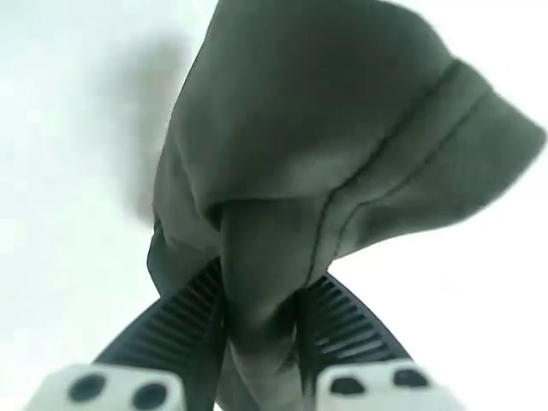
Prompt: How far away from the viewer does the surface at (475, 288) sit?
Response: 33.1cm.

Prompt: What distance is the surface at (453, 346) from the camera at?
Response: 33.3cm.

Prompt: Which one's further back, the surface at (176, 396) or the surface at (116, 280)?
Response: The surface at (116, 280).

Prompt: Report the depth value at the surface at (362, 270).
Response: 30.1cm.

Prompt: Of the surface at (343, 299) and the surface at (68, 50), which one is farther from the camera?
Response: The surface at (68, 50).

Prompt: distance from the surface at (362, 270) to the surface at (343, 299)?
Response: 20.4cm.

